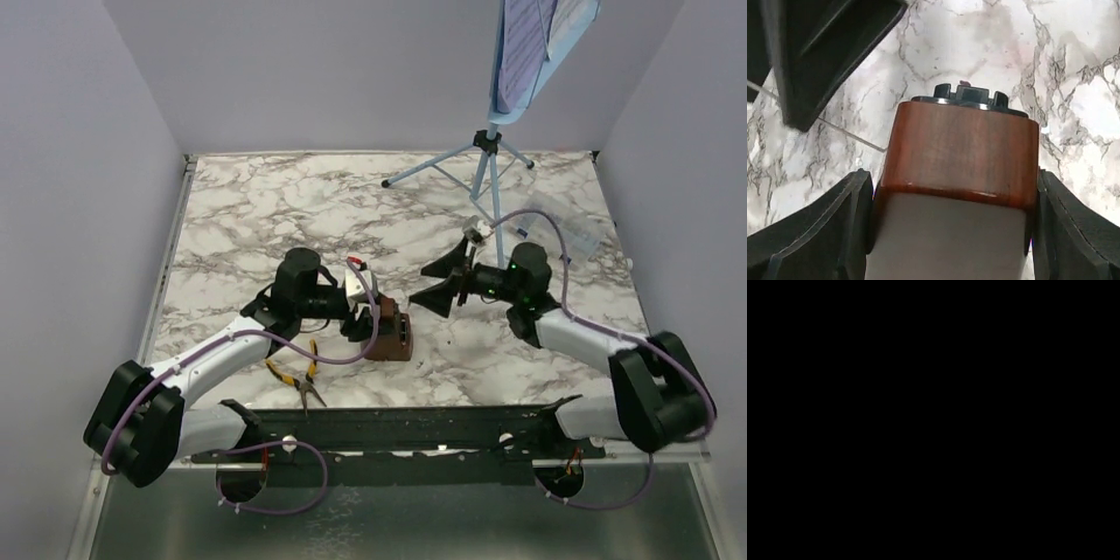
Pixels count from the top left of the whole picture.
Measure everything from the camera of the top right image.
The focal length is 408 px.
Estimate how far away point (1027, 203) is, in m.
0.101
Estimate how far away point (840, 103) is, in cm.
33.2
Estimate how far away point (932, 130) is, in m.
0.102
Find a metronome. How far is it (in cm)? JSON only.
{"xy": [963, 159], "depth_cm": 10.0}
